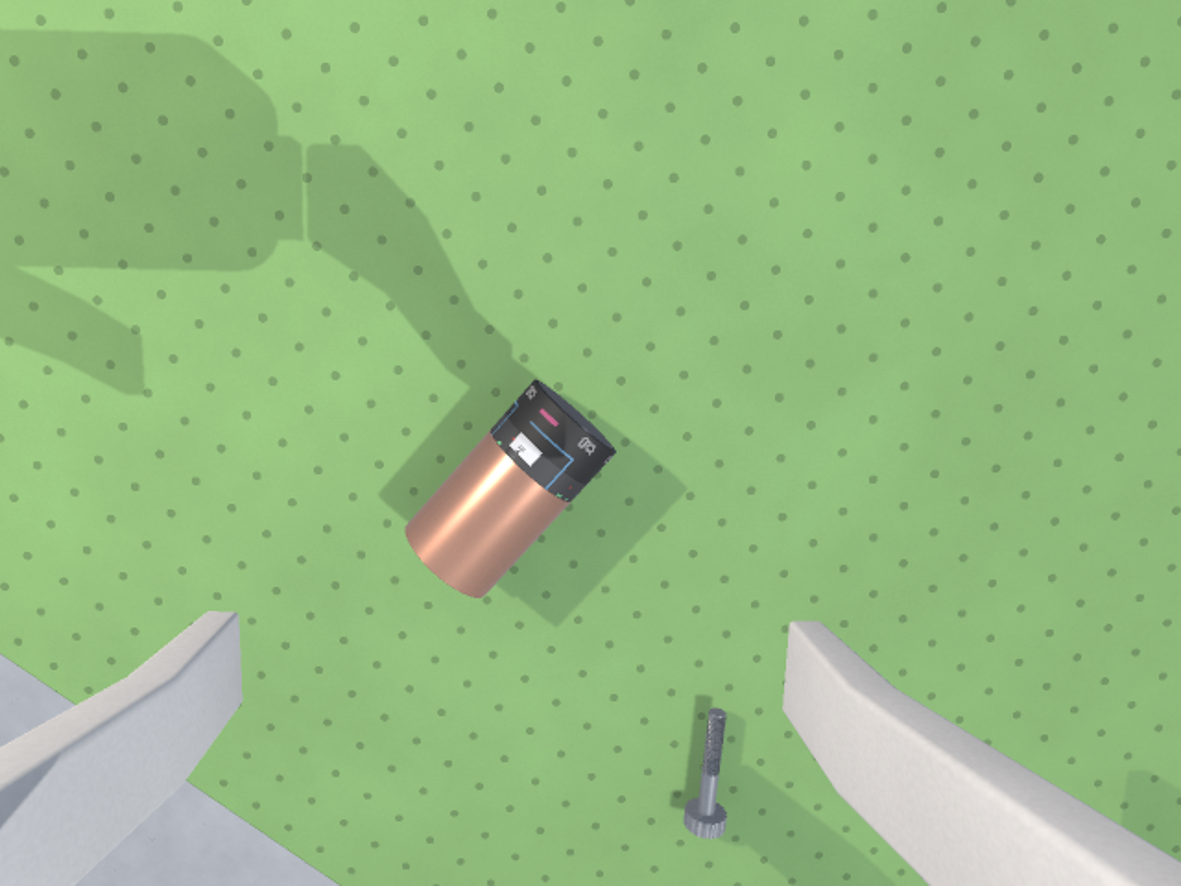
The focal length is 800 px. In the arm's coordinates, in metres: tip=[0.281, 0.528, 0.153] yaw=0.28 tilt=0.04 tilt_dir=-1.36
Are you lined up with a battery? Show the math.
Battery: at (508, 491)
Where the gripper would land: (518, 517)
Offset right in the picture ~ -0.003 m
Offset up in the picture ~ 0.007 m
Picture right, in the arm's axes = (cos(yaw), sin(yaw)) = (cos(0.28), sin(0.28)) = (0.961, 0.276)
Picture up, in the arm's axes = (-sin(yaw), cos(yaw)) = (-0.276, 0.961)
Move = offset right * picture right + offset up * picture up = -0.003 * (0.961, 0.276) + 0.007 * (-0.276, 0.961) = (-0.005, 0.006) m
New position = tip + move = (0.281, 0.528) + (-0.005, 0.006) = (0.276, 0.534) m
Length of the move = sqrt((-0.005)**2 + 0.006**2) = 0.008 m
Lined up (within 0.02 m)? 0.008 < 0.02, so yes
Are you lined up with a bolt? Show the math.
Bolt: at (705, 805)
Where the gripper would land: (518, 517)
Offset right in the picture ~ 0.066 m
Offset up in the picture ~ -0.111 m
Picture right, in the arm's axes = (cos(yaw), sin(yaw)) = (cos(0.28), sin(0.28)) = (0.961, 0.276)
Picture up, in the arm's axes = (-sin(yaw), cos(yaw)) = (-0.276, 0.961)
Move = offset right * picture right + offset up * picture up = 0.066 * (0.961, 0.276) + (-0.111) * (-0.276, 0.961) = (0.094, -0.088) m
New position = tip + move = (0.281, 0.528) + (0.094, -0.088) = (0.375, 0.440) m
Length of the move = sqrt(0.094**2 + (-0.088)**2) = 0.129 m
Lined up (within 0.02 m)? 0.129 >= 0.02, so no
